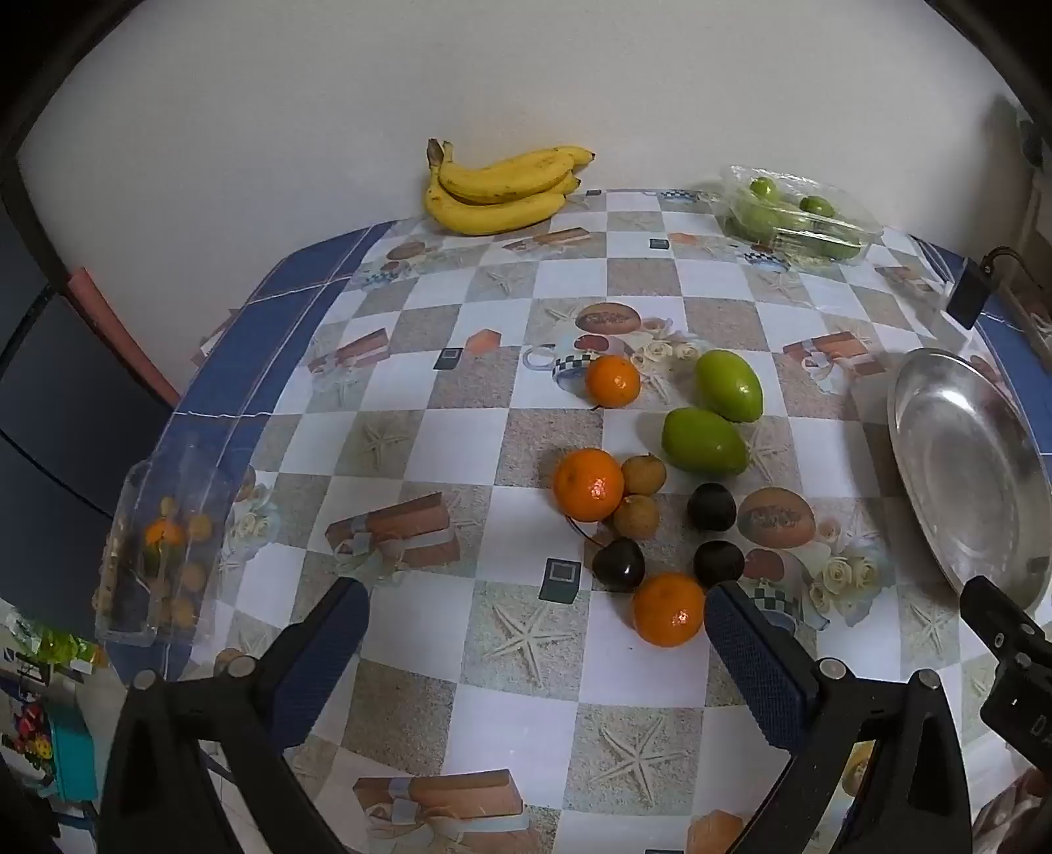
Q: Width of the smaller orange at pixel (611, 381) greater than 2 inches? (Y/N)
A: N
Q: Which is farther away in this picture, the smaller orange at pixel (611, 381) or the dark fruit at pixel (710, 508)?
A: smaller orange
